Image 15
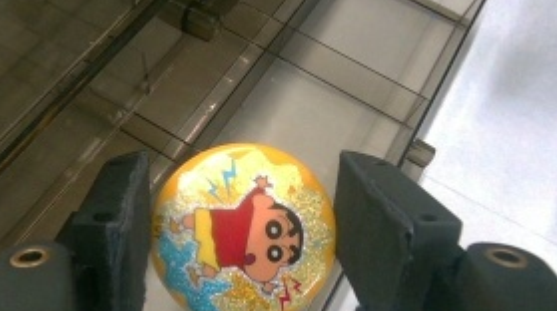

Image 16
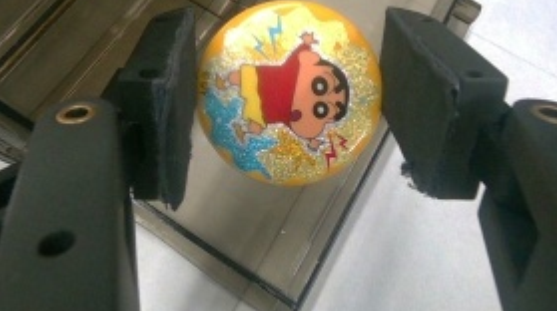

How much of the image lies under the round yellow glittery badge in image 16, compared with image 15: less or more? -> more
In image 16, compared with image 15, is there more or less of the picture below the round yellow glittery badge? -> more
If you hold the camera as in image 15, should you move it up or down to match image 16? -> down
